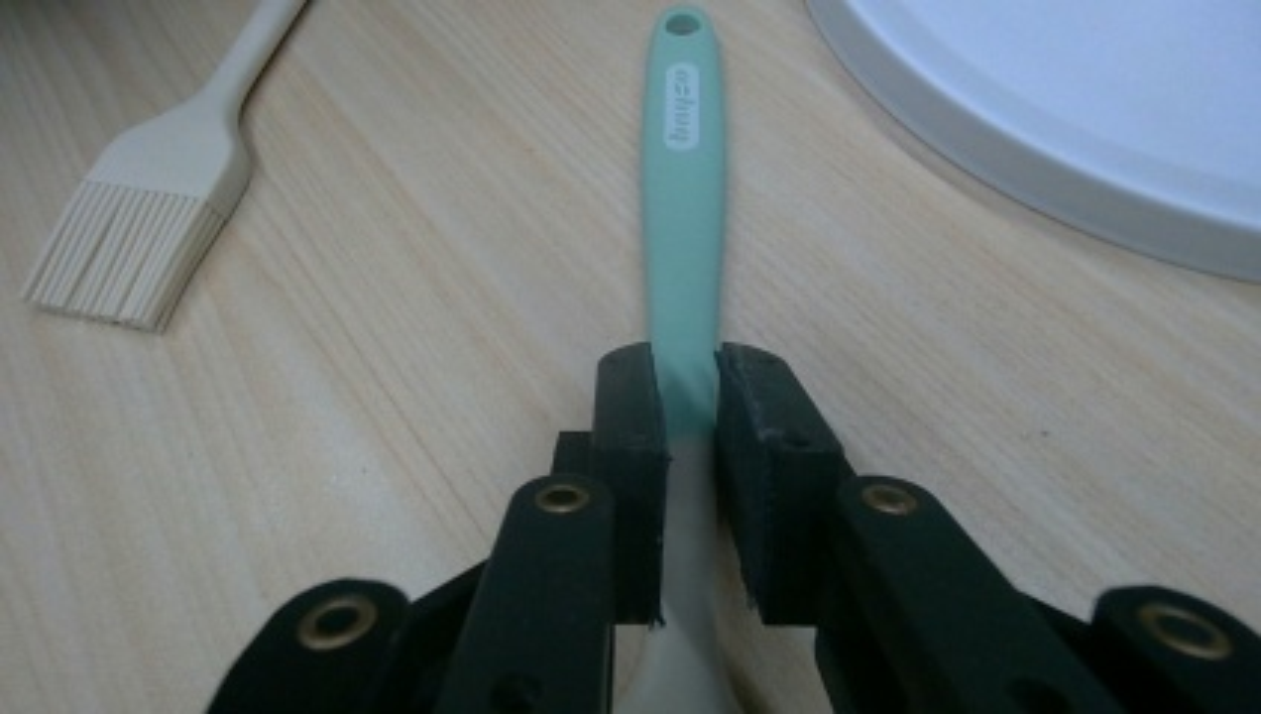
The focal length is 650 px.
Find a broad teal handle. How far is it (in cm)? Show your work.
Pixel: (685, 111)
Opposite edges: (643, 221), (721, 221)
Size in pixels = 721 − 643 = 78 px
True size ≈ 1.4 cm
Distance = focal length × true size ÷ size in pixels = 650 × 1.4 ÷ 78 = 11.7 cm
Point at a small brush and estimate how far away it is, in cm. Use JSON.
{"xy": [150, 206], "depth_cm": 13.6}
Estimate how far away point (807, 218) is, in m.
0.131
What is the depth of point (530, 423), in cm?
11.7
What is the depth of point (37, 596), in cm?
11.1
